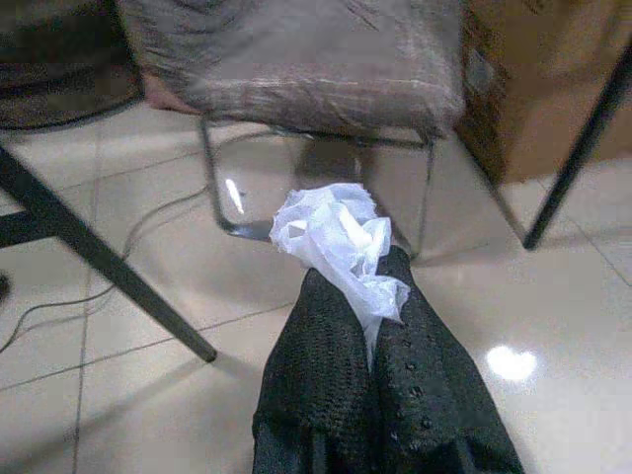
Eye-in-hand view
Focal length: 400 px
Relative to the camera, the spot at pixel [9, 385] sits at a depth of seventy-eight centimetres.
The estimated depth of the spot at pixel [143, 348] from the camera is seventy-nine centimetres.
The spot at pixel [353, 100] is at a depth of fifty-four centimetres.
The spot at pixel [596, 383] has a depth from the camera of sixty-seven centimetres.
The distance from the camera to the spot at pixel [229, 218] is ninety-five centimetres.
